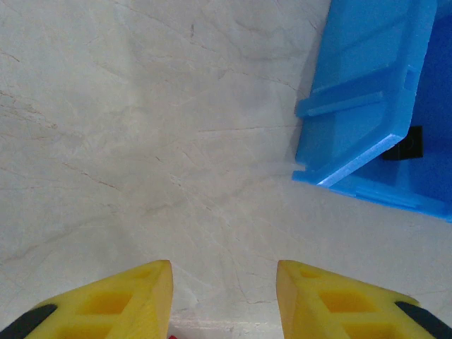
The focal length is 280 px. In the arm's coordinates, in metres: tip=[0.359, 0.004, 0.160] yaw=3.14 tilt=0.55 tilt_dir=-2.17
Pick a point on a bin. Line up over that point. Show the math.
Bin: pixel (366, 106)
Spot straight below the gripper: (167, 213)
Offset right in the picture ~ 0.113 m
Offset up in the picture ~ 0.074 m
Picture right, in the arm's axes = (cos(yaw), sin(yaw)) = (cos(3.14), sin(3.14)) = (-1.000, 0.002)
Picture up, in the arm's axes = (-sin(yaw), cos(yaw)) = (-0.002, -1.000)
Move = offset right * picture right + offset up * picture up = 0.113 * (-1.000, 0.002) + 0.074 * (-0.002, -1.000) = (-0.113, -0.074) m
Goal = tip + move = (0.359, 0.004) + (-0.113, -0.074) = (0.246, -0.070) m
Distance to move = sqrt((-0.113)**2 + (-0.074)**2) = 0.135 m
Already lined up (within 0.02 m)? 0.135 >= 0.02, so no
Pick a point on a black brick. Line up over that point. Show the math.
Black brick: pixel (406, 145)
Spot straight below the gripper: (167, 213)
Offset right in the picture ~ 0.226 m
Offset up in the picture ~ 0.057 m
Picture right, in the arm's axes = (cos(yaw), sin(yaw)) = (cos(3.14), sin(3.14)) = (-1.000, 0.002)
Picture up, in the arm's axes = (-sin(yaw), cos(yaw)) = (-0.002, -1.000)
Move = offset right * picture right + offset up * picture up = 0.226 * (-1.000, 0.002) + 0.057 * (-0.002, -1.000) = (-0.226, -0.057) m
Goal = tip + move = (0.359, 0.004) + (-0.226, -0.057) = (0.133, -0.053) m
Distance to move = sqrt((-0.226)**2 + (-0.057)**2) = 0.233 m
Already lined up (within 0.02 m)? 0.233 >= 0.02, so no
